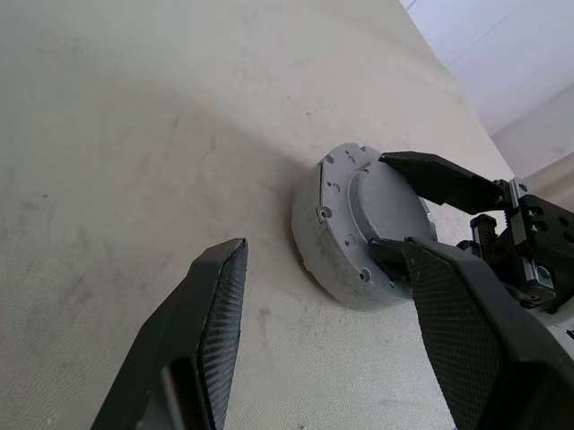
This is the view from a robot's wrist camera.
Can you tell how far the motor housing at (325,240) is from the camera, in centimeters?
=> Roughly 16.9 centimeters.
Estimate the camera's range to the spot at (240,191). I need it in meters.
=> Roughly 0.189 meters.
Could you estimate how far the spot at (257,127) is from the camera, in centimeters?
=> Roughly 22.4 centimeters.
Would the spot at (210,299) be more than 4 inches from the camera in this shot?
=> Nope.
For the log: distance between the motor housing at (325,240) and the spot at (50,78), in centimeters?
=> Roughly 14.0 centimeters.
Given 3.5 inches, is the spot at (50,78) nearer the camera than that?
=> Nope.
